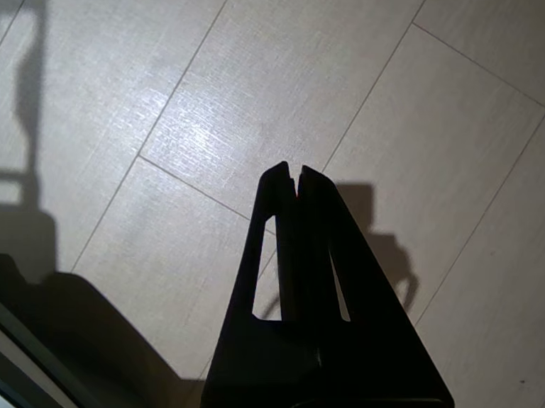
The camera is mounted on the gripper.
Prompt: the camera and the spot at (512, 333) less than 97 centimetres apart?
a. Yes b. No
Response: a

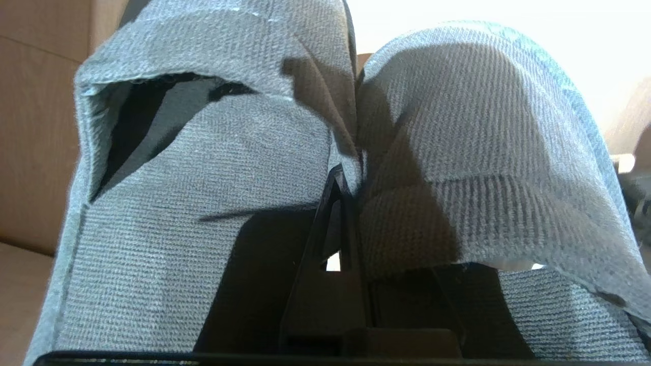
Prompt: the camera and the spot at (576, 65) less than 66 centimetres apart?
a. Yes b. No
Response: a

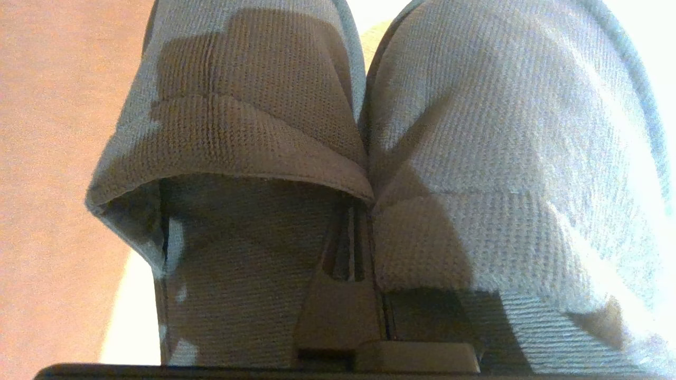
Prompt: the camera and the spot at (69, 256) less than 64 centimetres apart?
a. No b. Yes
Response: b

